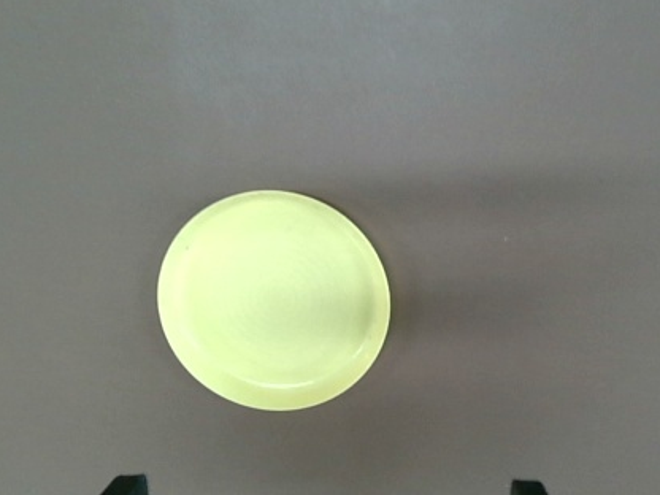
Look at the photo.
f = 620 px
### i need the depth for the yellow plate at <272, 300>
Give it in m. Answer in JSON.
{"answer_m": 0.508}

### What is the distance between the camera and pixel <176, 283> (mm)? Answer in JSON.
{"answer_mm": 503}

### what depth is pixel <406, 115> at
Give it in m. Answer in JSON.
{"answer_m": 0.467}

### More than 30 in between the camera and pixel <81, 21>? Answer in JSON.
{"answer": false}

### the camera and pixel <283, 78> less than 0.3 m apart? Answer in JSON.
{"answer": false}

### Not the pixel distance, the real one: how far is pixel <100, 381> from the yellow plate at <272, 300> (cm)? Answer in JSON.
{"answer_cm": 17.2}

